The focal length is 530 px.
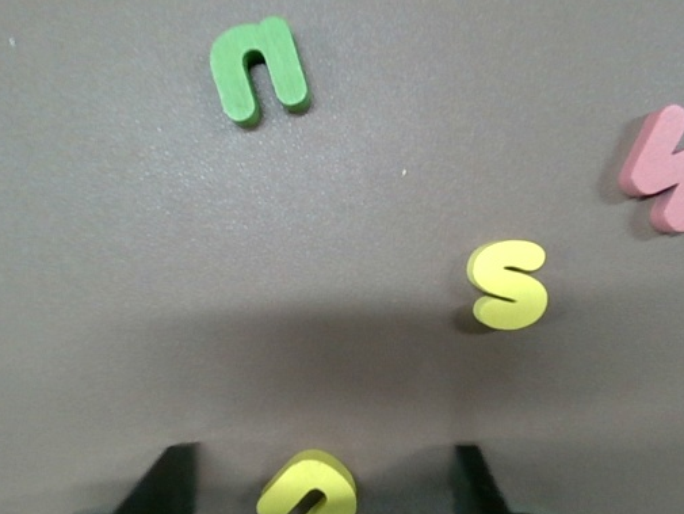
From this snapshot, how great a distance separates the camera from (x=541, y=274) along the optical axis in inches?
5.85

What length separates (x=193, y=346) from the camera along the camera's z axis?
15.0cm

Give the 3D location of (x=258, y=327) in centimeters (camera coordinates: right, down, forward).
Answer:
(-2.4, 2.0, 15.0)

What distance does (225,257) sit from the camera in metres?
0.149

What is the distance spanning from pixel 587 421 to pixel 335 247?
89 mm

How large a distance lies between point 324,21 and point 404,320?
87 mm

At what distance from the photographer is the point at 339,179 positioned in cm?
14.8

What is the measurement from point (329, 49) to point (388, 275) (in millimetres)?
65

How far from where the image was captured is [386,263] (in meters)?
0.149

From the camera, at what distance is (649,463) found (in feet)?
0.492

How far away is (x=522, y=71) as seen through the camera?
0.481 feet

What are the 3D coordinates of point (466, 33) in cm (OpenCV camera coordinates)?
(3.5, -6.3, 14.6)

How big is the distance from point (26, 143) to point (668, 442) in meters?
0.204

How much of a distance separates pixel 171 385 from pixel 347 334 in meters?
0.052

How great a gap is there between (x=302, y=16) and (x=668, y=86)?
10.5cm

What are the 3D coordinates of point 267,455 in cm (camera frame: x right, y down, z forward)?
(-2.1, 5.7, 15.1)

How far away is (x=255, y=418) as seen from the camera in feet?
0.494

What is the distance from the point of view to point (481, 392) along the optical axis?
5.90 inches
